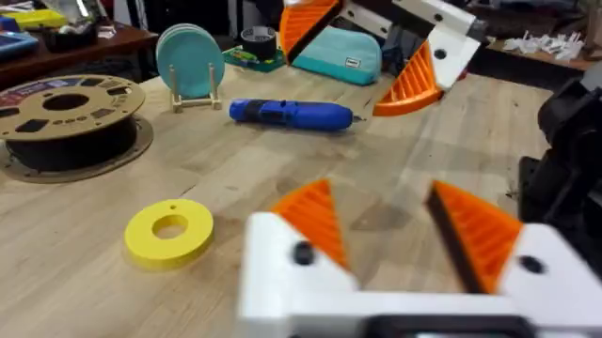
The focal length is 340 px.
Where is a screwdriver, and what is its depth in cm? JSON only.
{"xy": [290, 114], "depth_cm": 55.6}
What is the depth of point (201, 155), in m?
0.500
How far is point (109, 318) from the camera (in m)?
0.293
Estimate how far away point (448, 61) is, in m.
0.285
